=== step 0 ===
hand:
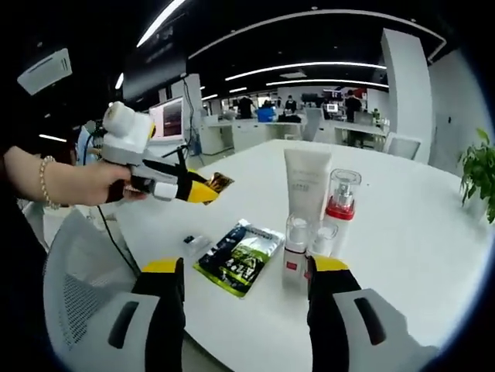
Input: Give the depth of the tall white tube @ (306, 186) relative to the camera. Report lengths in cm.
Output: 19.9 centimetres
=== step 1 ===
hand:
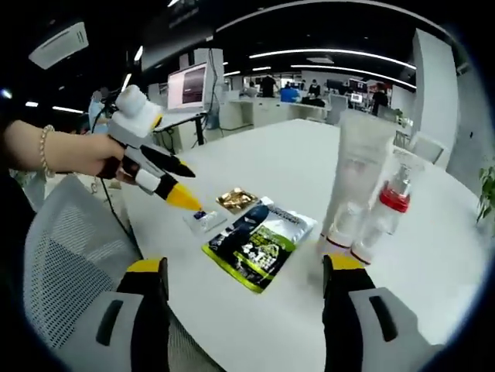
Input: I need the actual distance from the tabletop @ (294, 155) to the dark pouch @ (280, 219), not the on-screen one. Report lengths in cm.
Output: 30.7 centimetres
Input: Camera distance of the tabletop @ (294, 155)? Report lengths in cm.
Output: 52.0 centimetres
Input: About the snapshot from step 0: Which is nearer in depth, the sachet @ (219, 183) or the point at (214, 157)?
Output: The sachet @ (219, 183)
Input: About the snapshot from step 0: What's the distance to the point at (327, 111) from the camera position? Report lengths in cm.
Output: 423.6 centimetres
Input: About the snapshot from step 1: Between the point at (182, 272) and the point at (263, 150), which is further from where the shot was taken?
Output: The point at (263, 150)
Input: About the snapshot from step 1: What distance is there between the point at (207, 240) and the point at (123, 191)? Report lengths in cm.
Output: 35.1 centimetres
